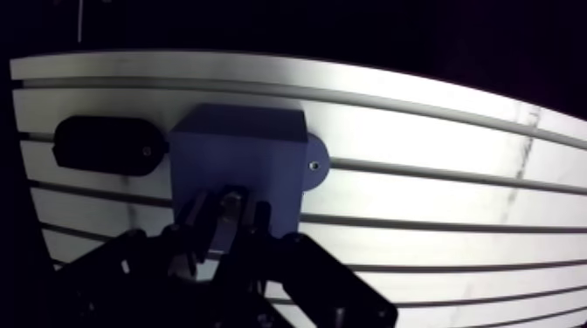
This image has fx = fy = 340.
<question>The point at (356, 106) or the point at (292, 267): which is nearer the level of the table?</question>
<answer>point at (356, 106)</answer>
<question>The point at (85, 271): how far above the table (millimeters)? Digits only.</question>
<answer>156</answer>
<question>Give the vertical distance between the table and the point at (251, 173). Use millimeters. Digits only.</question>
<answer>70</answer>
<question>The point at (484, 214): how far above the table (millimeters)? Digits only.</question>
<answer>0</answer>
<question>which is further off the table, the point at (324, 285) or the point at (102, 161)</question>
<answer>point at (324, 285)</answer>
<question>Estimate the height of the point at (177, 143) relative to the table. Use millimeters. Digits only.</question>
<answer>70</answer>
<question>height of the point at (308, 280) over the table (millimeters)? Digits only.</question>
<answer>144</answer>
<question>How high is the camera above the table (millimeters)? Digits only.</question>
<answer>233</answer>
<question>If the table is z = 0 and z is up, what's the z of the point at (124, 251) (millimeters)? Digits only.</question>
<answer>138</answer>
